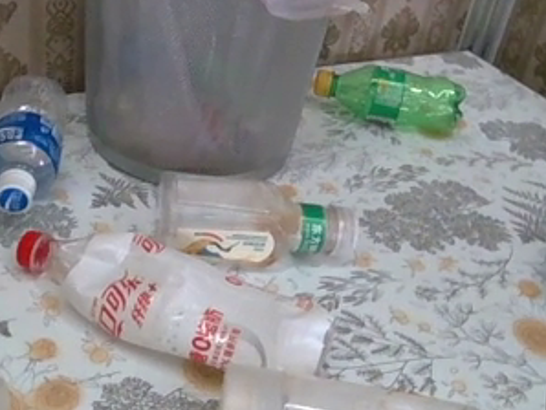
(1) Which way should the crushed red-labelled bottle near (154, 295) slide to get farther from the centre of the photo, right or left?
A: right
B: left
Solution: B: left
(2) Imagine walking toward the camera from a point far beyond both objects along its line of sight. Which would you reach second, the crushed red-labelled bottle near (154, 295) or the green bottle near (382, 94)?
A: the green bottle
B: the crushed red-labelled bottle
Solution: B: the crushed red-labelled bottle
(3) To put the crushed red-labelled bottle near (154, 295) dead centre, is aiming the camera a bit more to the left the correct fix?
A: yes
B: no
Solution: A: yes
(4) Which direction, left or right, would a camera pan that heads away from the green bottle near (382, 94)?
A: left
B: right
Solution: A: left
